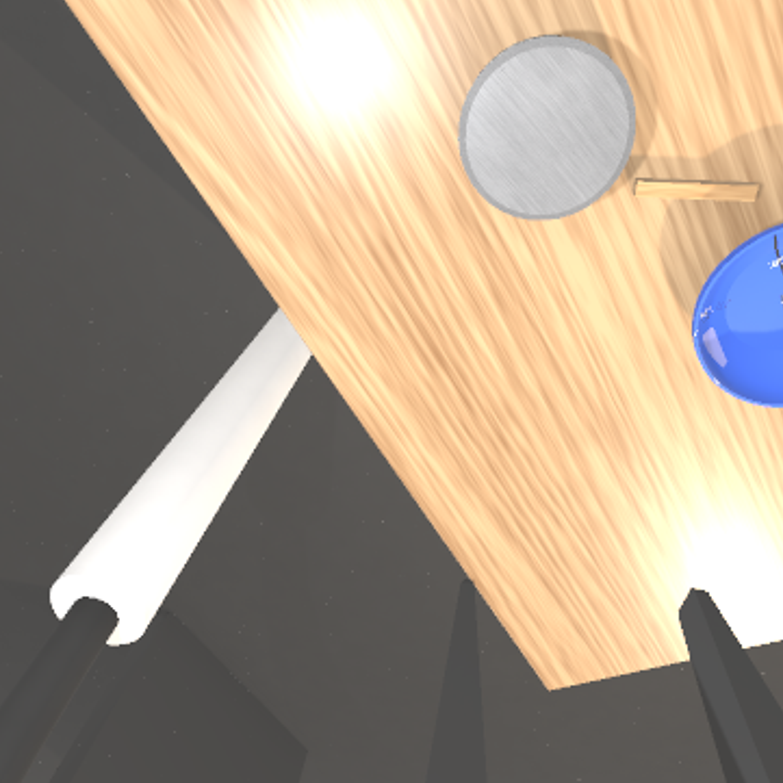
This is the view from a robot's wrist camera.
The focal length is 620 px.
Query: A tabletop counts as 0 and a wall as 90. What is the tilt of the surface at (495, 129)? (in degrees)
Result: 0
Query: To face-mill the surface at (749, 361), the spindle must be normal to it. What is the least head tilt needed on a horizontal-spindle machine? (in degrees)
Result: 57
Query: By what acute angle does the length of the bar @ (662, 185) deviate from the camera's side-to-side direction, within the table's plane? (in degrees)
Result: 0
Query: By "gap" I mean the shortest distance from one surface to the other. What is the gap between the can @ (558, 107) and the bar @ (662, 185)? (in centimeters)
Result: 1.5
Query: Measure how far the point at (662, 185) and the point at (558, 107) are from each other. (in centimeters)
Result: 7.7
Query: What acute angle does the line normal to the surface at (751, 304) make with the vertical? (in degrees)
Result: 0
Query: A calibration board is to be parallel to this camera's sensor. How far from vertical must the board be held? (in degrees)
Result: 57
